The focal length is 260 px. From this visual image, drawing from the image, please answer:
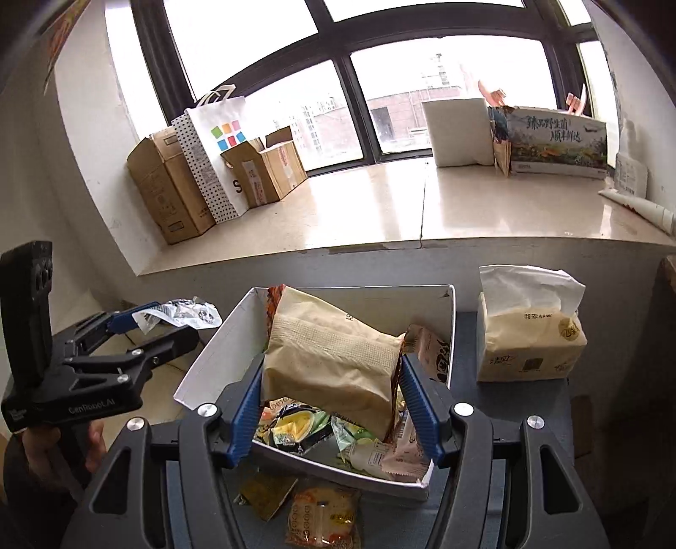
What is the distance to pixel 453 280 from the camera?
353 millimetres

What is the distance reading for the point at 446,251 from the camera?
0.33 meters

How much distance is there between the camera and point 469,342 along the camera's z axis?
332 mm

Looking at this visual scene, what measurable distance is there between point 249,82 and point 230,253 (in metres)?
0.72

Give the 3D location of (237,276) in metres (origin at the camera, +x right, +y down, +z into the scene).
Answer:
(-0.200, -0.033, 0.520)

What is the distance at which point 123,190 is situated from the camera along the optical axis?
646 mm

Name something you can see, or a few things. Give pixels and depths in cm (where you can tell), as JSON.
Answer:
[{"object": "round cracker pack", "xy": [323, 519]}, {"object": "tan paper-look pouch", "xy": [330, 359], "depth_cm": 10.8}, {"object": "tissue pack", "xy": [527, 333], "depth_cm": 22.2}]

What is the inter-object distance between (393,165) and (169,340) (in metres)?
0.76

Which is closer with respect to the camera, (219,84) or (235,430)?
(235,430)

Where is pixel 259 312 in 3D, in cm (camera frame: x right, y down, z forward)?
(-11.6, 3.2, 40.1)

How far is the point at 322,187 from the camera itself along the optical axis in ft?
2.32

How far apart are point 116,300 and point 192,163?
0.91 metres

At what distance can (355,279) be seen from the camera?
417 millimetres

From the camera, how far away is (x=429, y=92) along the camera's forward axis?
591mm

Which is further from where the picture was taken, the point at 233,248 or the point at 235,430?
the point at 233,248

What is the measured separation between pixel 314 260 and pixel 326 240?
38mm

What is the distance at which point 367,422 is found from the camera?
0.336ft
